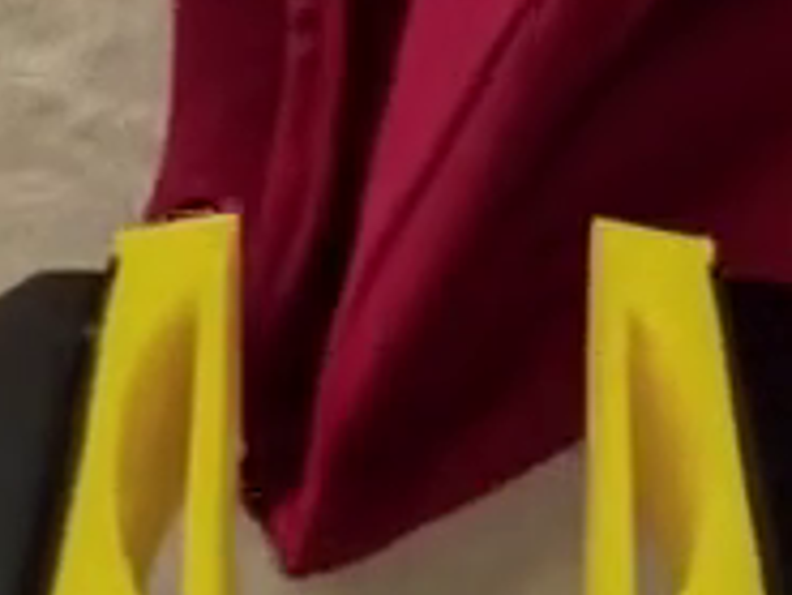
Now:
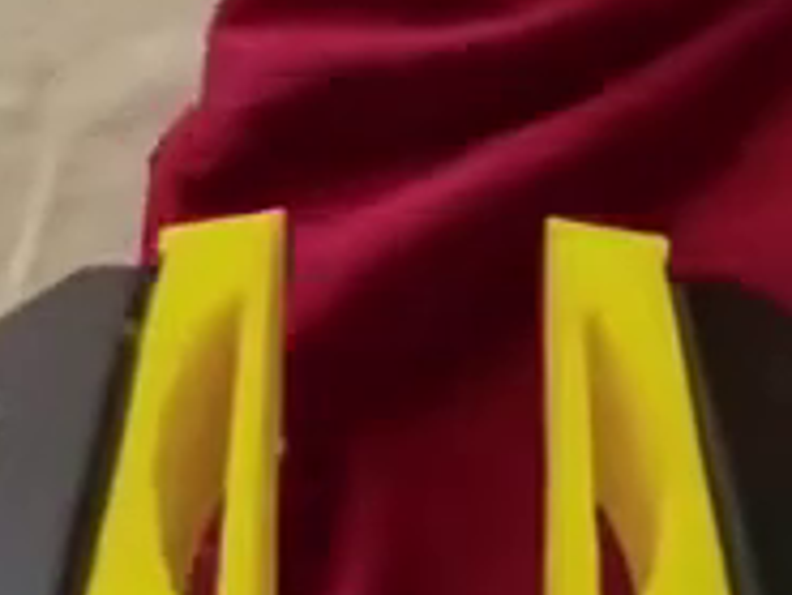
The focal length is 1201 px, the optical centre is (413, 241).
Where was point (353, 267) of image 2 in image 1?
out of view
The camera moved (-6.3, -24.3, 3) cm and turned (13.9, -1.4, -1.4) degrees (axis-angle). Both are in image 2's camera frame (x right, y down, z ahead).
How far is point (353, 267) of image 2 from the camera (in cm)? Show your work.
Same point in image 1: out of view, so can't triangulate
Depth ~ 23.5 cm
